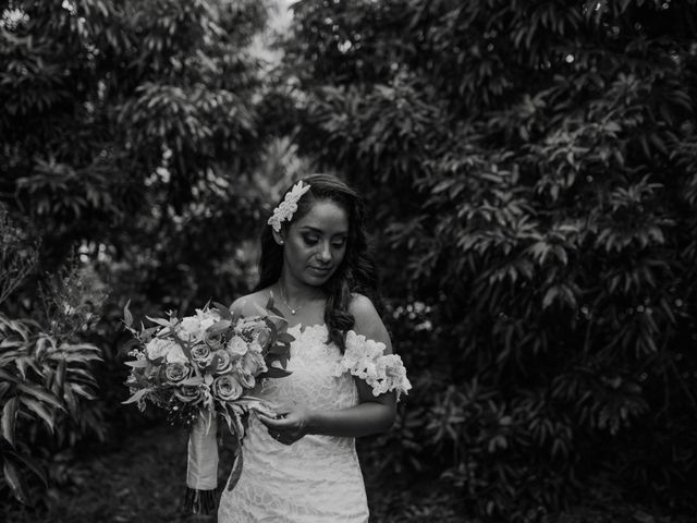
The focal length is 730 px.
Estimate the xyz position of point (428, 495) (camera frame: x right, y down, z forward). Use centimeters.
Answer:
(55, 161, 503)

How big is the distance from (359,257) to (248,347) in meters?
0.72

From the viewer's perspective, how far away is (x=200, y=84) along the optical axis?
528 cm

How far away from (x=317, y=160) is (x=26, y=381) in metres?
2.87

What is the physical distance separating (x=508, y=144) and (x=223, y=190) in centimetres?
249

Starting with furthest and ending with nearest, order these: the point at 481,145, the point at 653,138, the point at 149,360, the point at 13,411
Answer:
the point at 481,145
the point at 653,138
the point at 13,411
the point at 149,360

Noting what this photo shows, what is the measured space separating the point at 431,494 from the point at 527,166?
2311mm

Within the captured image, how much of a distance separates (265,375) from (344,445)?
0.47m

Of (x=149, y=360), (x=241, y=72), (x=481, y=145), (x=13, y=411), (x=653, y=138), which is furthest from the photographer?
(x=241, y=72)

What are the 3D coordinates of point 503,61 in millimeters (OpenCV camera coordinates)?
(1000, -1287, 4699)

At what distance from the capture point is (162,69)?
205 inches

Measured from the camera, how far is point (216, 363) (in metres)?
2.17

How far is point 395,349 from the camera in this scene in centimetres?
539

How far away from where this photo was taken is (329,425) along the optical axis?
2.31 metres

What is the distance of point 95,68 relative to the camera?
521cm

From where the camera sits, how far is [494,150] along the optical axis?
4.53 m

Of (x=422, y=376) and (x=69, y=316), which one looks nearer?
(x=69, y=316)

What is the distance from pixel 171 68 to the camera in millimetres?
5199

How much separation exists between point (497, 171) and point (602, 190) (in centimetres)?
61

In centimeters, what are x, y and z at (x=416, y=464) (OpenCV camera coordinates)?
(46, 139, 498)

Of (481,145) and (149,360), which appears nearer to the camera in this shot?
(149,360)

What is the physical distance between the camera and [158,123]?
15.9 ft
